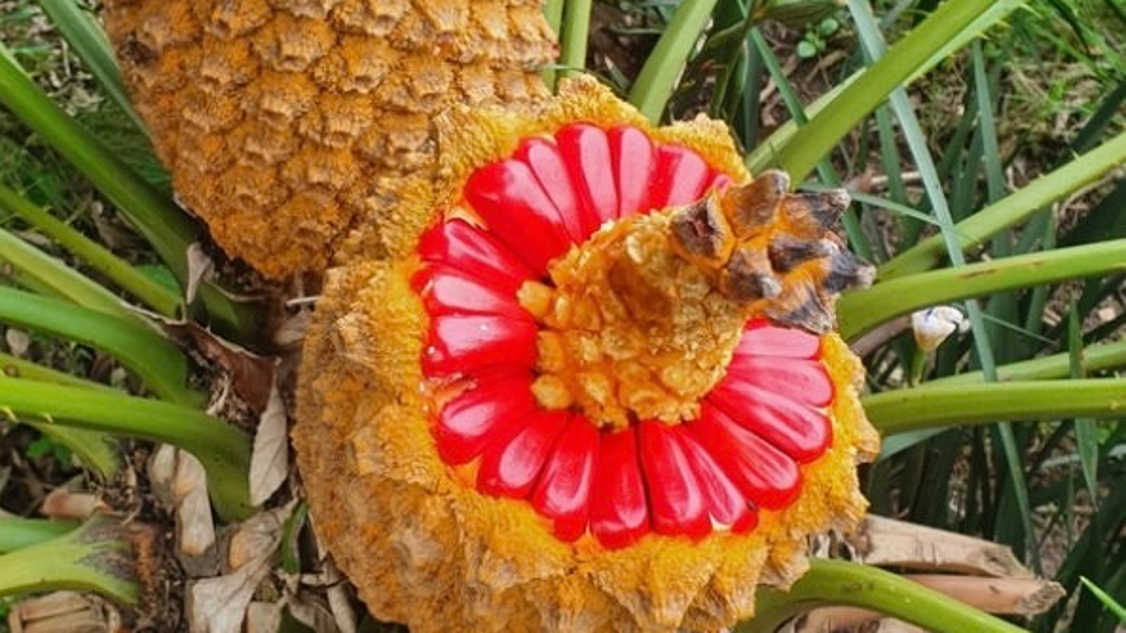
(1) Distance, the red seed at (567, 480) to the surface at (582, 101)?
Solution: 6.7 inches.
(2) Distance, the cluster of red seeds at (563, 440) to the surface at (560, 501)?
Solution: 1.0 inches.
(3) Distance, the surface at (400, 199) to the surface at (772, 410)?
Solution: 6.9 inches.
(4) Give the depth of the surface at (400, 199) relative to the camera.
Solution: 35.4 inches.
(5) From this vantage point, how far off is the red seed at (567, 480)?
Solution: 33.2 inches.
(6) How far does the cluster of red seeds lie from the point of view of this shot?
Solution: 33.5 inches.
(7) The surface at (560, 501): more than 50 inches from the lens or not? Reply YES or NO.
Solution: NO.
